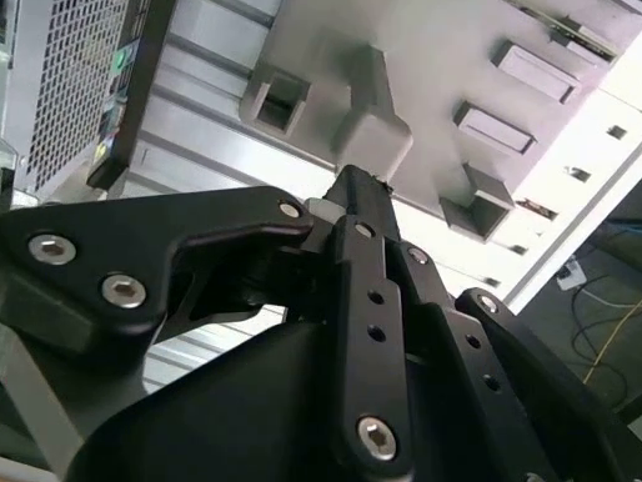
- What's the distance from my viewpoint to the surface at (232, 51)? Reply in plain English.
- Close to 33.9 centimeters.
- Which is more close to camera, the surface at (364, 261) or the surface at (457, 103)? Reply in plain English.
- Going with the surface at (364, 261).
- Need depth of the surface at (483, 4) from the camera. Reply in plain English.
- Approximately 30.7 centimeters.
- Does the surface at (34, 300) appear deeper in the image than the surface at (580, 211)? (yes/no)
- no
- What's the camera depth reading for the surface at (185, 200)? Reply in plain English.
- The camera is 9.8 centimeters from the surface at (185, 200).
- How far is the surface at (483, 4) to the surface at (457, 103)? Reply in plain English.
- About 6.6 centimeters apart.
